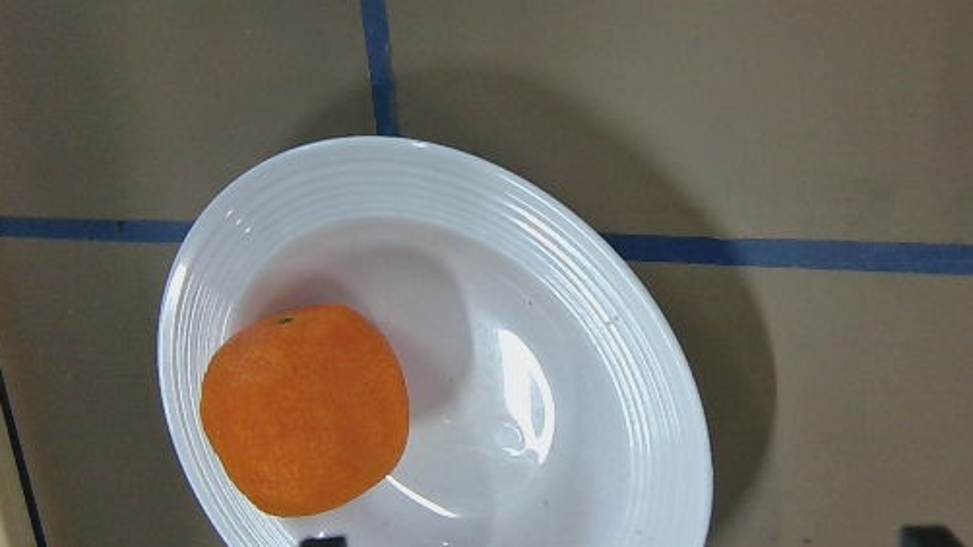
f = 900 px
Q1. If I pad the canvas so the orange at (305, 406) ends up centred, which side needs no padding, right or left?
A1. right

Q2. Which direction, right or left, would you tug the orange at (305, 406) to get it farther from the middle of the image?
A2. left

